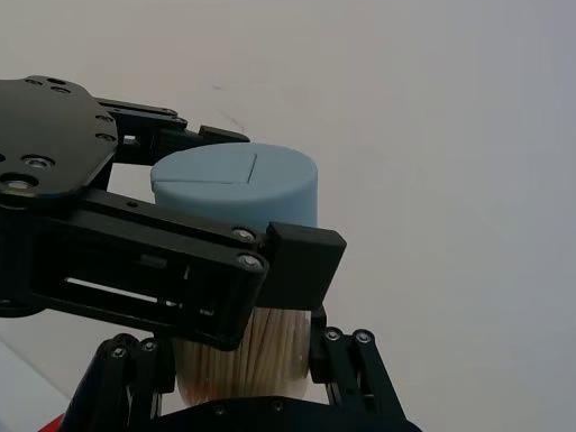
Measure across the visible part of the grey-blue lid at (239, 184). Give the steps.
Actual size: about 4.1 cm
Endpoints: (152, 177), (316, 192)
Size in pixels = sqrt((316 - 152)^2 + (192 - 177)^2) = 165 px
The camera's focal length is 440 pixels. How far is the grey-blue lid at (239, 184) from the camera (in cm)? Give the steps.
Depth = focal length * actual size / size in pixels = 440 * 4.1 / 165 = 10.9 cm
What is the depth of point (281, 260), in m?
0.094
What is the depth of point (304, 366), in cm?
12.9
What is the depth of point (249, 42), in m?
0.455
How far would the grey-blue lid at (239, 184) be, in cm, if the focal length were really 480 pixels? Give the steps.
Depth = focal length * actual size / size in pixels = 480 * 4.1 / 165 = 11.9 cm
